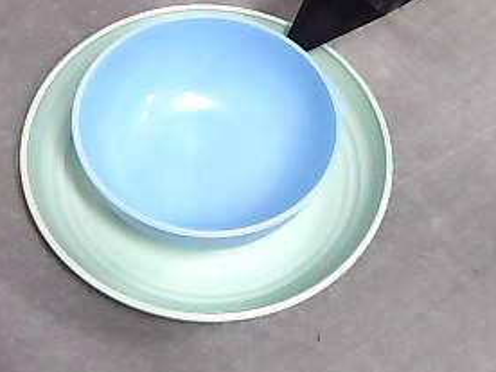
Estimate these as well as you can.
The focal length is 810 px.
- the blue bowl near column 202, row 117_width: 143 millimeters
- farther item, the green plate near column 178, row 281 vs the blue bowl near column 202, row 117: The blue bowl
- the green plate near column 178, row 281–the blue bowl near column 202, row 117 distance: 105 millimeters
